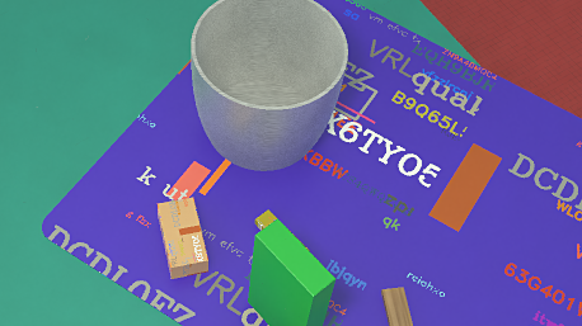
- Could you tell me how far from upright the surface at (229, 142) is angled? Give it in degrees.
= 8
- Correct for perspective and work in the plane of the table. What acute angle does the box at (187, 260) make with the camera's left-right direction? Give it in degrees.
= 75
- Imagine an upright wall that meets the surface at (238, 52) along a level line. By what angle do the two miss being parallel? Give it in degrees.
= 9
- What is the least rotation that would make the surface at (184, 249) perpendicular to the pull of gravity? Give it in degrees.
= 0
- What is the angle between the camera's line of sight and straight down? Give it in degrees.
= 33
